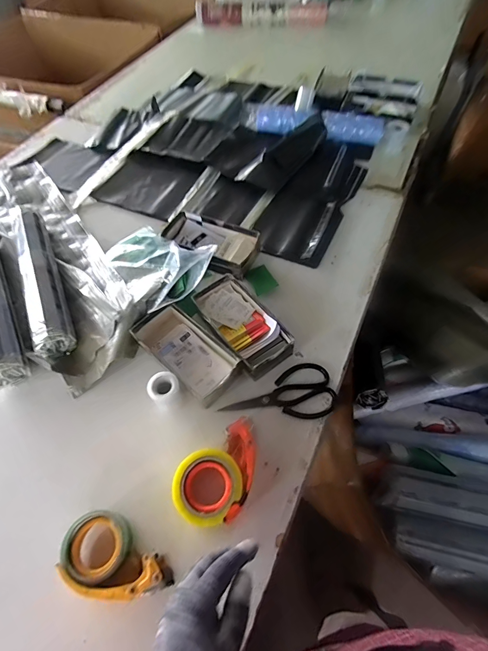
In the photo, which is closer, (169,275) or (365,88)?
(169,275)

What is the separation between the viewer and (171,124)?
116.9cm

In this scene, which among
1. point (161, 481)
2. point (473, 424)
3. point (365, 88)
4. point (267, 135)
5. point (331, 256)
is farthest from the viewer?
point (365, 88)

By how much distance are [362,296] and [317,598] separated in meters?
0.983

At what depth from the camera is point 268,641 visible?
41.65 inches

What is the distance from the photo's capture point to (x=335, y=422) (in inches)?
36.76

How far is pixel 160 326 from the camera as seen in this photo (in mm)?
752

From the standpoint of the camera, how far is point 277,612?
1.094m

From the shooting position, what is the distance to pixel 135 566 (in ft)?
1.636

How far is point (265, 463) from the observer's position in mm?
590

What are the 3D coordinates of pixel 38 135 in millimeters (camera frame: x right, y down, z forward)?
(-741, -686, 1239)

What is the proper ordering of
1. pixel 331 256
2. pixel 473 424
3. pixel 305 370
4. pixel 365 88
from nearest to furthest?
pixel 305 370, pixel 331 256, pixel 473 424, pixel 365 88

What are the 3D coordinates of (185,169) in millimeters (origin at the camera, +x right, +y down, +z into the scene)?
(-178, -478, 1053)

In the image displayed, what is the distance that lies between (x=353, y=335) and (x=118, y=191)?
80.9 centimetres

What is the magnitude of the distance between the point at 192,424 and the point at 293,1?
7.176 ft

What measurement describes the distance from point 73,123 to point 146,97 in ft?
0.938

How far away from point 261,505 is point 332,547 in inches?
29.88

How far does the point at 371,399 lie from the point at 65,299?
2.577ft

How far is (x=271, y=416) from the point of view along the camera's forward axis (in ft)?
2.073

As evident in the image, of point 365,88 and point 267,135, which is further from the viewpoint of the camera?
point 365,88

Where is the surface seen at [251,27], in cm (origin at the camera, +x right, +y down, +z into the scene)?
(3.7, -153.9, 177.2)

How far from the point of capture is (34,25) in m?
2.013

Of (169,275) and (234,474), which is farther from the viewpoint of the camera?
(169,275)
